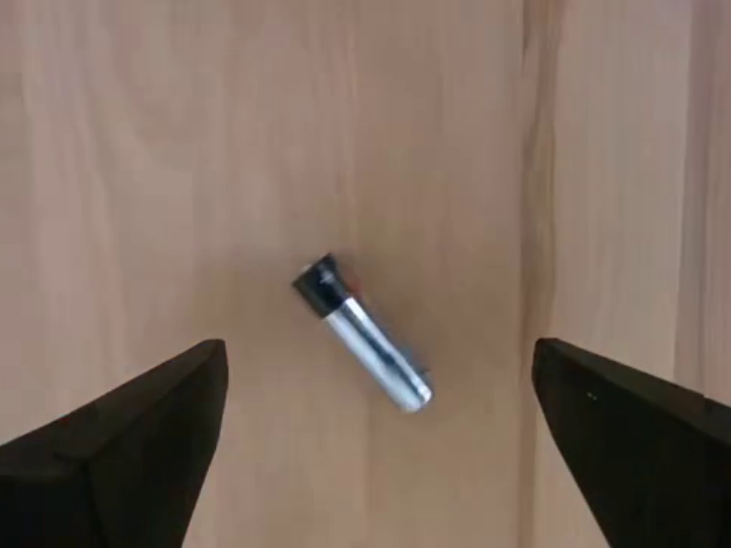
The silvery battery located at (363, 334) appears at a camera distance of thirteen centimetres.
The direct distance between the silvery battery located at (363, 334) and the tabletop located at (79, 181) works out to nine centimetres.
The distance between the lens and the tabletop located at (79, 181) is fourteen centimetres.
